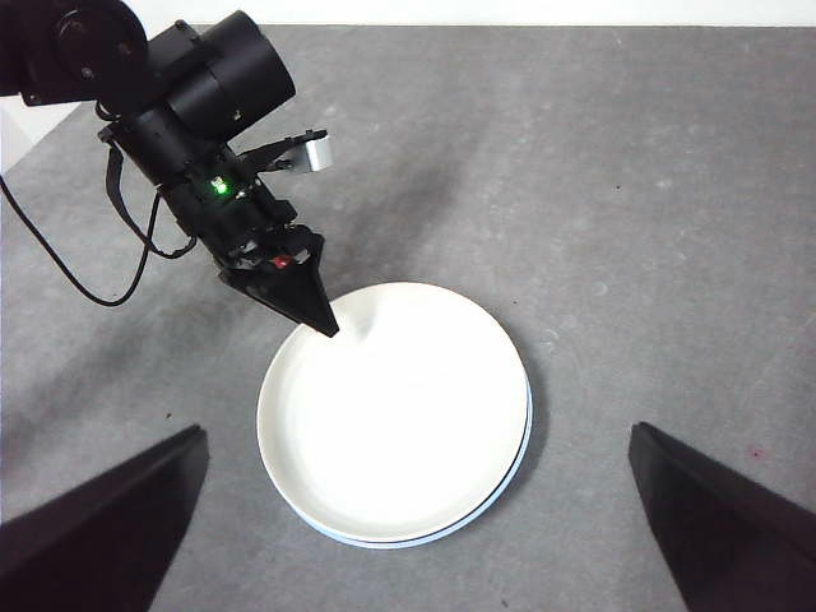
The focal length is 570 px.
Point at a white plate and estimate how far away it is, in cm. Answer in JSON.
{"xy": [392, 421], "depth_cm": 45.0}
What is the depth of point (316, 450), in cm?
44.2
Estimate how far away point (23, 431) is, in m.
0.514
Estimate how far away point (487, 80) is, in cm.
69.3
